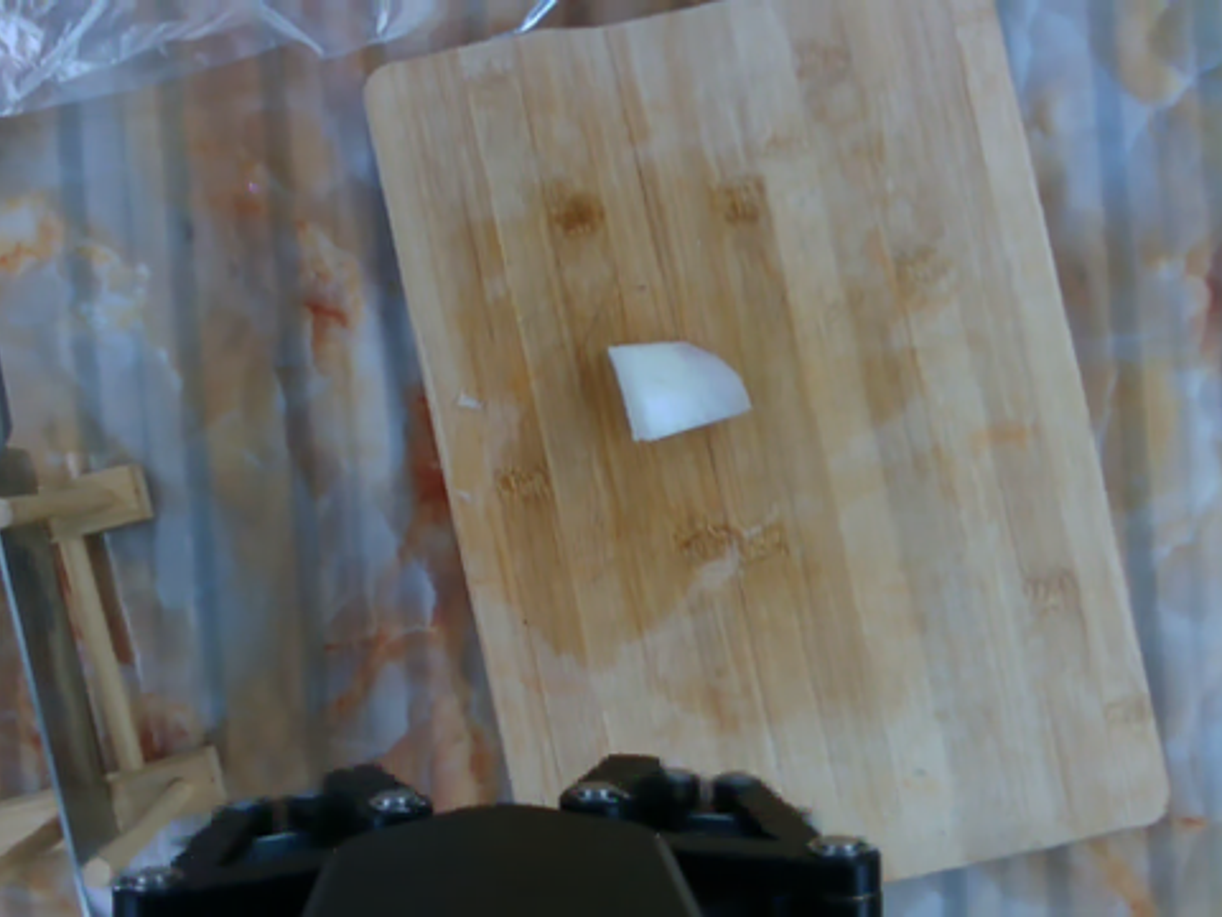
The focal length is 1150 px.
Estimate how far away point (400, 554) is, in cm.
43.7
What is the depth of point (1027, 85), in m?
0.434
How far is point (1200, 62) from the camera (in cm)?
43.3
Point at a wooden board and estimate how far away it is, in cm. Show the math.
Location: (798, 594)
Opposite edges: (453, 513), (1078, 377)
Size in pixels = √((1078 − 453)² + (513 − 377)²) = 640 px
Physical size ≈ 23.2 cm
Distance = focal length × physical size ÷ size in pixels = 1150 × 23.2 ÷ 640 = 41.7 cm
